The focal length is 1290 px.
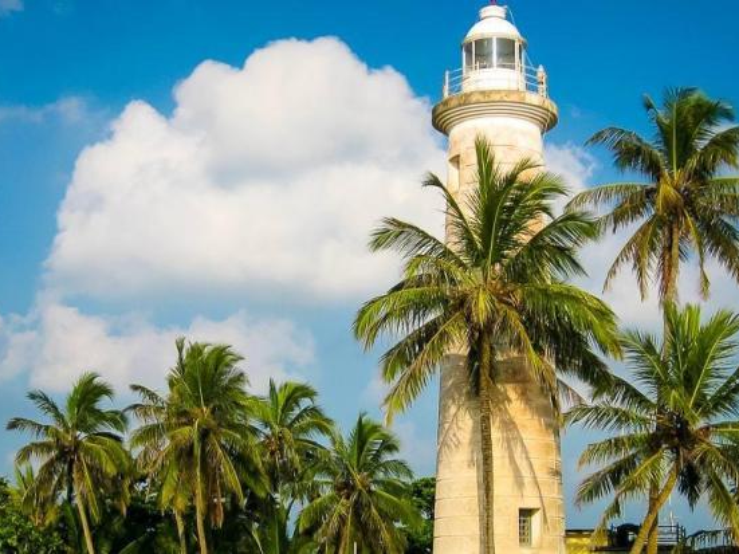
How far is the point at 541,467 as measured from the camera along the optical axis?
3422 cm

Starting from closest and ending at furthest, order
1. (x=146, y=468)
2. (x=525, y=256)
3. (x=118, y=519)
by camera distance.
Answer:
(x=525, y=256) → (x=146, y=468) → (x=118, y=519)

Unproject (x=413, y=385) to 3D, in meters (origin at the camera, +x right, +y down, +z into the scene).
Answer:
(1.05, 2.59, 30.72)

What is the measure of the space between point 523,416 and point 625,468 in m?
3.11

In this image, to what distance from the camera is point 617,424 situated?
32.1 metres

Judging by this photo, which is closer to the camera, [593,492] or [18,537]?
[593,492]

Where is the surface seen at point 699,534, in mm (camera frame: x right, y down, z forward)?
(8828, 6892, 34726)

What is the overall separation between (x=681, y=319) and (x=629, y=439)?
332 cm

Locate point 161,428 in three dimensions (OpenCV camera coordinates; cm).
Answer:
(-762, 556, 4708)

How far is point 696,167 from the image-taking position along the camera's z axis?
114 feet

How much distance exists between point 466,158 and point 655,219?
5.58 meters

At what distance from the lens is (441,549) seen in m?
34.7

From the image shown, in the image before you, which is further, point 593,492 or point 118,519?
point 118,519

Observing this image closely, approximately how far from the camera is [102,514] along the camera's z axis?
5623 centimetres

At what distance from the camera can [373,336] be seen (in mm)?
30762

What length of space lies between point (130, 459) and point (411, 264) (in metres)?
27.5

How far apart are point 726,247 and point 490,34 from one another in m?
9.15

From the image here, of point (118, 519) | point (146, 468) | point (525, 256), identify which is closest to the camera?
point (525, 256)

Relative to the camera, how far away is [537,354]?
101 ft

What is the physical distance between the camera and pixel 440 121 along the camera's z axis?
3750cm

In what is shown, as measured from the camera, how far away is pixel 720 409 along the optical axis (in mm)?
32018

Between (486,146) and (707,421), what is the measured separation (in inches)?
343

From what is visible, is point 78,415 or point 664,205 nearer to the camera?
point 664,205
